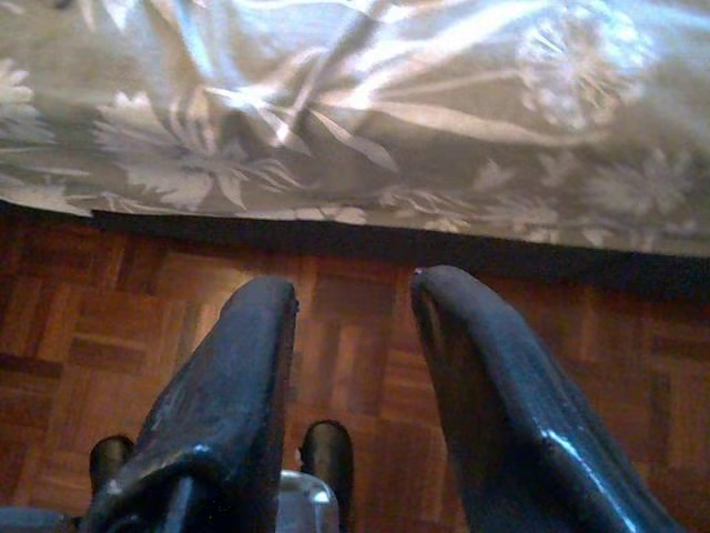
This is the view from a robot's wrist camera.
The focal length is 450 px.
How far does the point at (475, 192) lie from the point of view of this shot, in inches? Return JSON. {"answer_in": 16.3}
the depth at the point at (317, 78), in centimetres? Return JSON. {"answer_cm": 33.4}
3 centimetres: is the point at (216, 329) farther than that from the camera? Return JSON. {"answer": true}
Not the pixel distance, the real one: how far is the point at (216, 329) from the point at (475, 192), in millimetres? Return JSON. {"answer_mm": 374}
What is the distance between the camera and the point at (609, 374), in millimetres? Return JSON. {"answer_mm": 705}
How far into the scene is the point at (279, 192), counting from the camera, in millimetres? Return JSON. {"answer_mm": 469}
